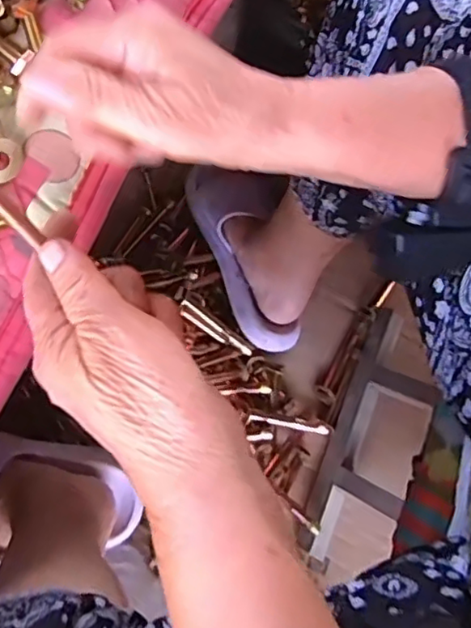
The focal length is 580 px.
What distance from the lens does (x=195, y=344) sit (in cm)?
70.2

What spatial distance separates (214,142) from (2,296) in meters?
0.14

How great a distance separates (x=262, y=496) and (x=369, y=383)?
0.54 meters

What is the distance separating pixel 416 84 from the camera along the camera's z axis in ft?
0.86

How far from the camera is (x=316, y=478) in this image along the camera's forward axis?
75.0cm

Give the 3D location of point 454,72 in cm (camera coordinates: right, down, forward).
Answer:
(9.9, -11.2, 26.2)

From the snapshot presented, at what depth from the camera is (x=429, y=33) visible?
382 millimetres

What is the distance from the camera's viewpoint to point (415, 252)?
31.0cm

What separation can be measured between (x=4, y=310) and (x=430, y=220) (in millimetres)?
216

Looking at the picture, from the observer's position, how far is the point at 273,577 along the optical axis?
8.79 inches

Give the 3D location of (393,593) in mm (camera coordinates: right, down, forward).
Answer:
(77, 134, 377)

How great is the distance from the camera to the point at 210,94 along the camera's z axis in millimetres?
216

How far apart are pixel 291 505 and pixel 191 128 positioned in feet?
1.83

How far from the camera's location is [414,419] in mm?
755

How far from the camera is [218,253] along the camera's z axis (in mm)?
710

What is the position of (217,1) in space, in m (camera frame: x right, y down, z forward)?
(-0.009, -0.197, 0.332)

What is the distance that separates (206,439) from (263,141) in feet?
0.38
